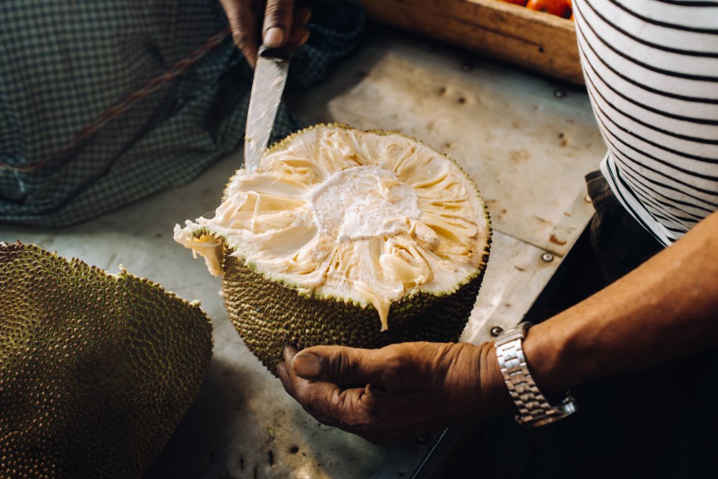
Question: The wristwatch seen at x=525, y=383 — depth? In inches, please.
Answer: 23.7 in

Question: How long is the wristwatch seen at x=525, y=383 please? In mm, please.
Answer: 74 mm

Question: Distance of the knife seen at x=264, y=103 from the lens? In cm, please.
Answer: 75.7 cm

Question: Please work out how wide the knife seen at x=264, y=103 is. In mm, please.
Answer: 27 mm

